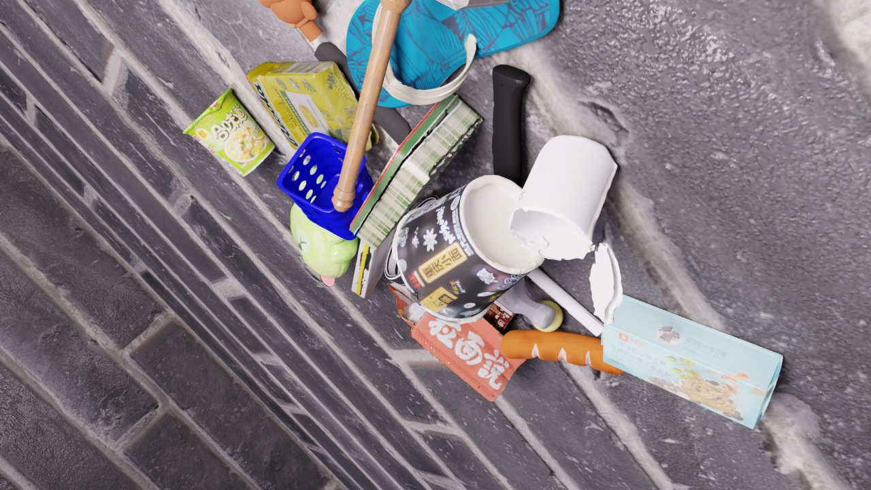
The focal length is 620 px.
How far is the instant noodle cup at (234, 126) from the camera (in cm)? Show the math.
Endpoints: (206, 108), (260, 164)
True size ≈ 11.9 cm
Apparent size = √((260 − 206)² + (164 − 108)²) = 78 px
Depth = focal length × true size / apparent size = 620 × 11.9 / 78 = 94.6 cm
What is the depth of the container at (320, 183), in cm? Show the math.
Endpoints: (290, 159), (363, 203)
True size ≈ 10.6 cm
Apparent size = √((363 − 290)² + (203 − 159)²) = 85 px
Depth = focal length × true size / apparent size = 620 × 10.6 / 85 = 77.3 cm
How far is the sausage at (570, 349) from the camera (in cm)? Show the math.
Endpoints: (501, 353), (624, 372)
True size ≈ 15.8 cm
Apparent size = √((624 − 501)² + (372 − 353)²) = 124 px
Depth = focal length × true size / apparent size = 620 × 15.8 / 124 = 79.0 cm
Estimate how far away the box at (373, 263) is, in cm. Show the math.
Endpoints: (393, 228), (362, 298)
True size ≈ 11.7 cm
Apparent size = √((393 − 362)² + (298 − 228)²) = 77 px
Depth = focal length × true size / apparent size = 620 × 11.7 / 77 = 94.2 cm
